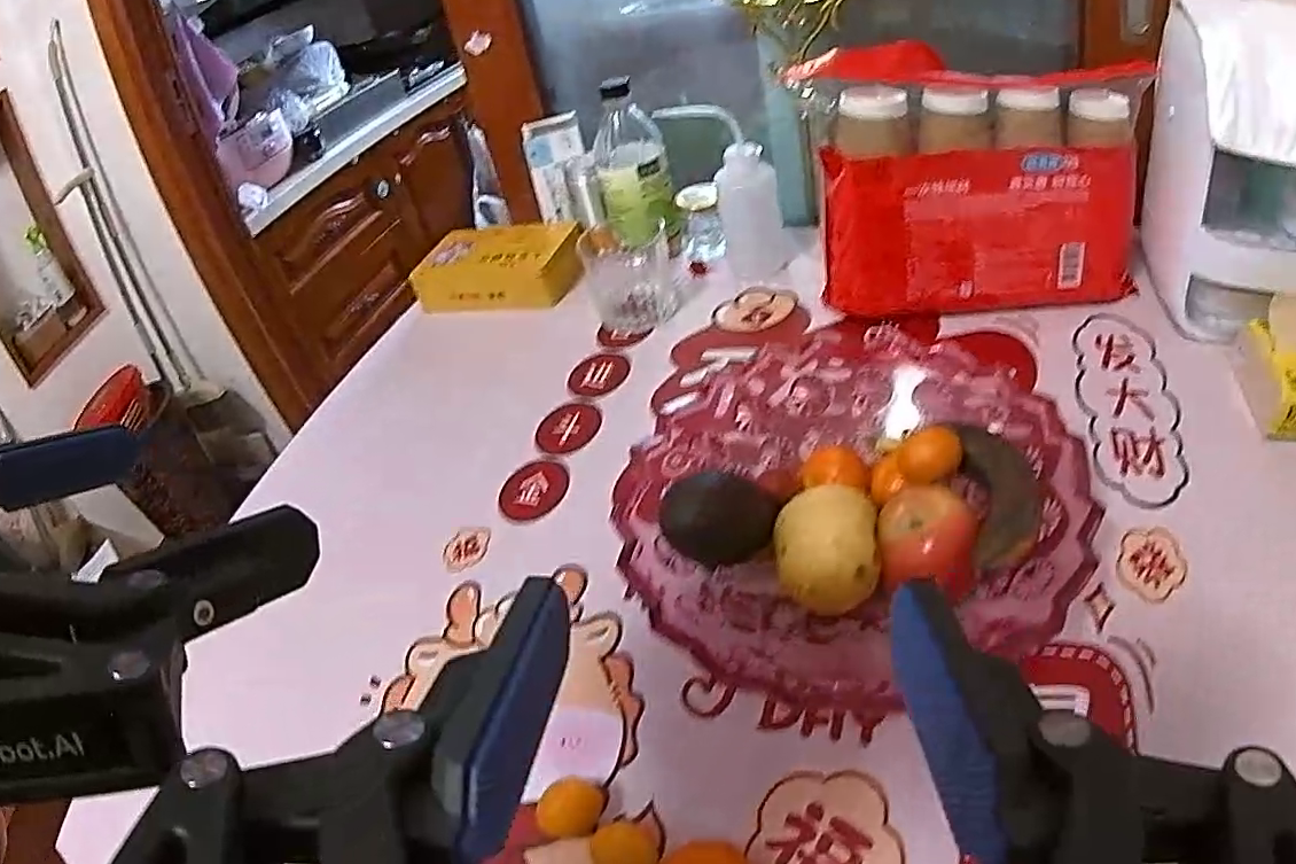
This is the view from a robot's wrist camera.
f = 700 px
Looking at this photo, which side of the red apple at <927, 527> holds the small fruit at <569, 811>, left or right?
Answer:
left
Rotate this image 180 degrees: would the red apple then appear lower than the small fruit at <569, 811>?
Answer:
yes
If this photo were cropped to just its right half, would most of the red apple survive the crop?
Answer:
yes
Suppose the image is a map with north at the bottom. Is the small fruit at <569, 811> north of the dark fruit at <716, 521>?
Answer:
yes
